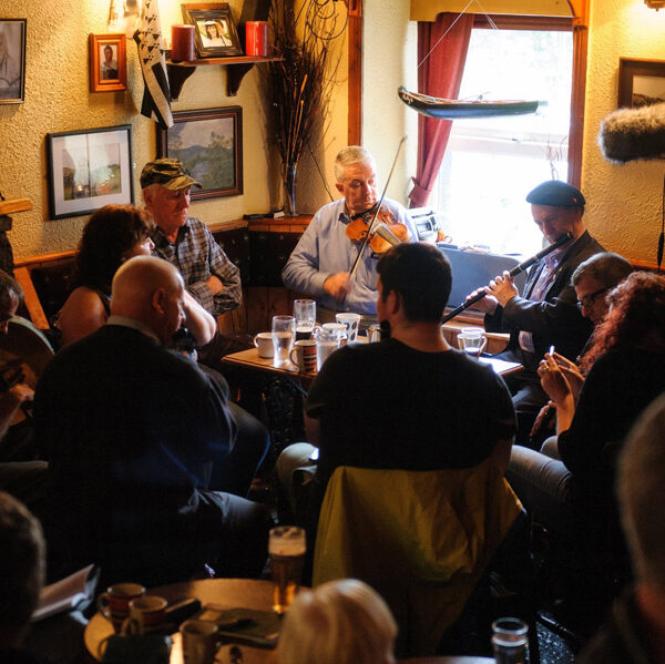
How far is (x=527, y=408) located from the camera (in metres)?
3.93

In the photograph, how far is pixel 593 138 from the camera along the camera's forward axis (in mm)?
4559

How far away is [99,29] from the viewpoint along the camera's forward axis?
4.48 m

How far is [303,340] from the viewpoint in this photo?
3.59 meters

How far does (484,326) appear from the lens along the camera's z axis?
4.47 metres

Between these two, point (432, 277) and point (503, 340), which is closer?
point (432, 277)

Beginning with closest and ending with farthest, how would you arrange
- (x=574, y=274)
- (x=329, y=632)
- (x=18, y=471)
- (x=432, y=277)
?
1. (x=329, y=632)
2. (x=432, y=277)
3. (x=18, y=471)
4. (x=574, y=274)

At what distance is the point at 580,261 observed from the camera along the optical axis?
13.2ft

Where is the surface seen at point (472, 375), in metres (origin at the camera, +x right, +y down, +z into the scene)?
(0.34, 0.10, 2.38)

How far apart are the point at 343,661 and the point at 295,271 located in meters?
3.55

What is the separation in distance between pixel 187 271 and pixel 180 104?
1.01 metres

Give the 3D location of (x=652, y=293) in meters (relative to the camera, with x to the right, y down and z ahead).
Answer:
(0.90, -0.11, 2.79)

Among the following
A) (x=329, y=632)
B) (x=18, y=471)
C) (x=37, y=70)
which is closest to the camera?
(x=329, y=632)

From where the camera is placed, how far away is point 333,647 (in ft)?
3.69

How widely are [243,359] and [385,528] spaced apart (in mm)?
1545

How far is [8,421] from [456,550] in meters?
1.39

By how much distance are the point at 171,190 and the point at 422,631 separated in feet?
8.10

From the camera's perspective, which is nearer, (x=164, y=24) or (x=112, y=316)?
(x=112, y=316)

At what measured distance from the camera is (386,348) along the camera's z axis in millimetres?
2391

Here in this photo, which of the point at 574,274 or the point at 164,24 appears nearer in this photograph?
the point at 574,274

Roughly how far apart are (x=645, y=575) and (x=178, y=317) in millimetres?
1796

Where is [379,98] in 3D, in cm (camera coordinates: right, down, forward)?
(25, -125, 532)

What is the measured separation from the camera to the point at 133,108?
15.4ft
